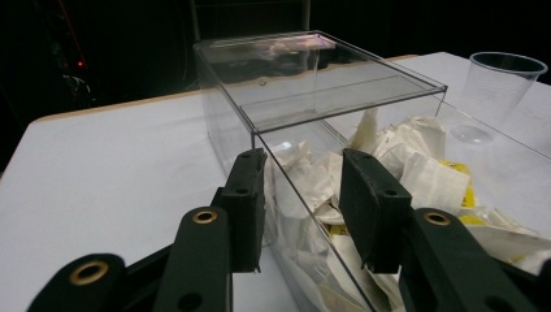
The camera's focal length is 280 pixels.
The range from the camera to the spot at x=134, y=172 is 305 millimeters.
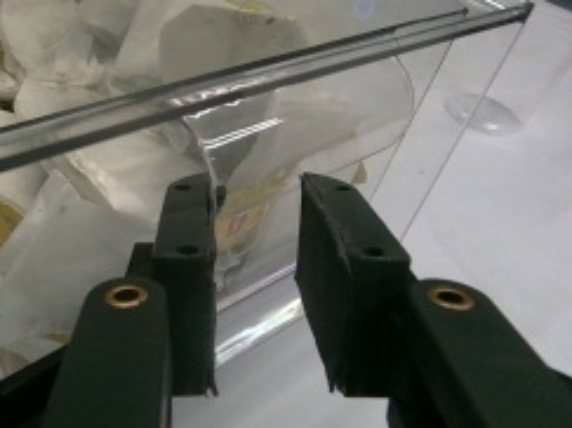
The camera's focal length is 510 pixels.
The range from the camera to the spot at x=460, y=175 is 282 millimeters.
